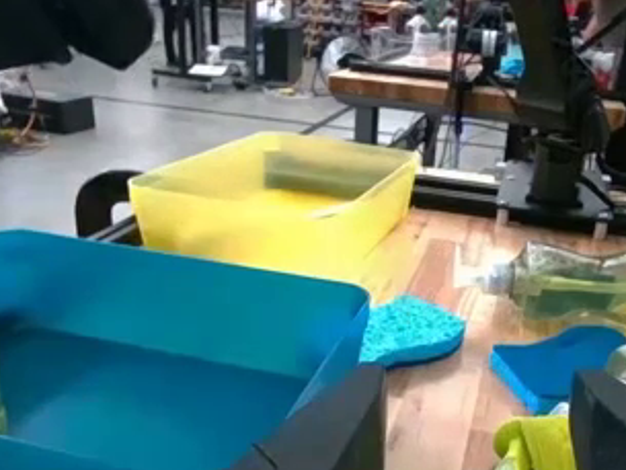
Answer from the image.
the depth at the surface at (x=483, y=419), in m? 0.381 metres.
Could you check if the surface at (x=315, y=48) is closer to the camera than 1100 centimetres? Yes.
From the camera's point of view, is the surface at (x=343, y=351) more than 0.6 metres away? No.
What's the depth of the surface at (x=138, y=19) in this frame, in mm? 287 millimetres.
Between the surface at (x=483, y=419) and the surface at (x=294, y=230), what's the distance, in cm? 21.7 centimetres.
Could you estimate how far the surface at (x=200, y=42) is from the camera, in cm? 508.5 centimetres.
